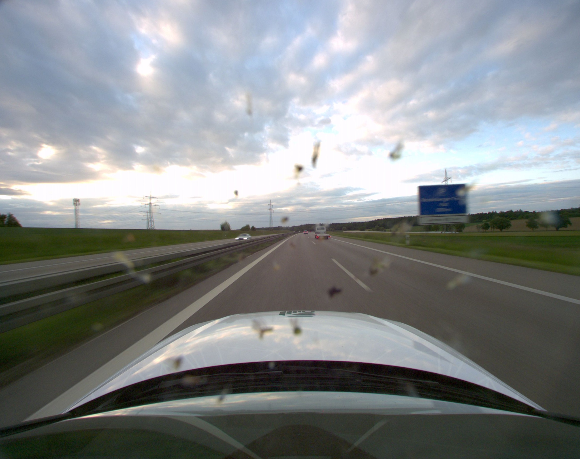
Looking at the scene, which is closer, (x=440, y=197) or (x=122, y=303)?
(x=122, y=303)

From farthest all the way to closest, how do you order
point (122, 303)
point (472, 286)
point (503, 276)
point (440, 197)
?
point (440, 197) > point (503, 276) > point (472, 286) > point (122, 303)

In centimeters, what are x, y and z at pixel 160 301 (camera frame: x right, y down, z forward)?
(-295, 159, 479)

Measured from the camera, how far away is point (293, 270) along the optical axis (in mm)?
8281

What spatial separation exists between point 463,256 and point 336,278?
28.8 ft

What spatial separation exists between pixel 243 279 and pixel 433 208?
1751 centimetres

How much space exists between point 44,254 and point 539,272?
3031cm

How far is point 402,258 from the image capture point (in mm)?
11337

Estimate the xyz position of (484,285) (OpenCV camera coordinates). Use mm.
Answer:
(5030, 1483, 5735)

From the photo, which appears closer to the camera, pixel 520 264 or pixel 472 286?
pixel 472 286

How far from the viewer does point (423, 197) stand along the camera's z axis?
1803 cm

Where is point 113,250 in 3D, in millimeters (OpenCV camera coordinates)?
(-18839, 2291, 22674)

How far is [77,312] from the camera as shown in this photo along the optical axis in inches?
162

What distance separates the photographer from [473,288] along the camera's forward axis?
215 inches

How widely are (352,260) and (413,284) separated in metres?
4.88

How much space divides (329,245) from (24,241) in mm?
28529

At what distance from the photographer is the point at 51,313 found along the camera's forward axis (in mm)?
3056

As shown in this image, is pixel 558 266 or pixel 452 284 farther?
pixel 558 266

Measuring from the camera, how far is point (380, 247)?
18080 millimetres

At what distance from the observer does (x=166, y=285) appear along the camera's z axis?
6.15 metres

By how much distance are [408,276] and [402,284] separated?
1.15 m

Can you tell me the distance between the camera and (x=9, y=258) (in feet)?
50.6

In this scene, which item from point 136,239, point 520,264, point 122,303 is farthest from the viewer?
point 136,239
